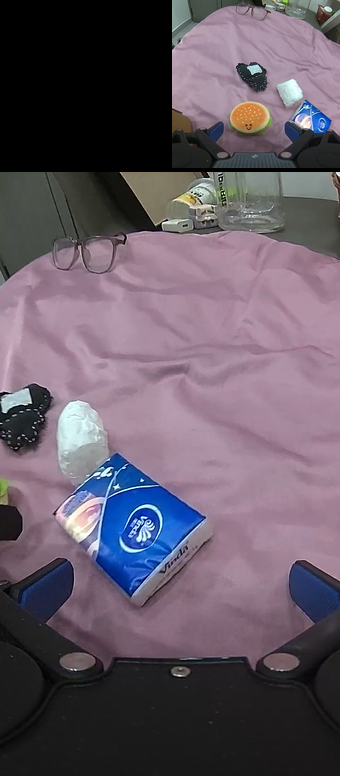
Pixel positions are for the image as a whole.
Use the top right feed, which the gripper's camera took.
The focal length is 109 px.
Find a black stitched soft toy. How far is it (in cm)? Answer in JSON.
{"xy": [252, 76], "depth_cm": 19.6}
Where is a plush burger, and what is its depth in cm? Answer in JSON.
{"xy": [250, 117], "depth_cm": 15.5}
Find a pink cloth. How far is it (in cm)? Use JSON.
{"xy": [226, 58], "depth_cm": 22.8}
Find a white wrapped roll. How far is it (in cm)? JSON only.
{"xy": [289, 92], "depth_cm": 18.1}
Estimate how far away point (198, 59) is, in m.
0.221
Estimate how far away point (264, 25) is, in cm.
28.9
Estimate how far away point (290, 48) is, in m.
0.261
